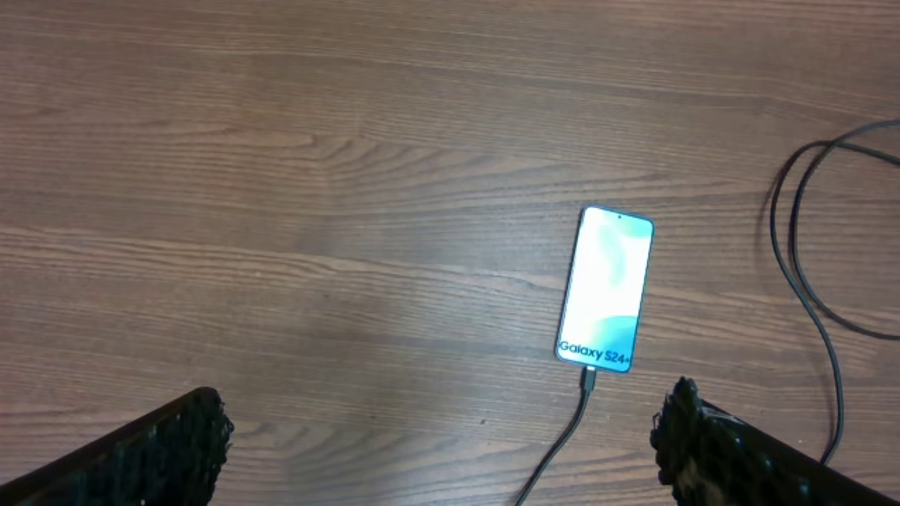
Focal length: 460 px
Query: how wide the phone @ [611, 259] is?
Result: ~7.4 cm.
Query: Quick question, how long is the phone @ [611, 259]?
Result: ~15.6 cm.
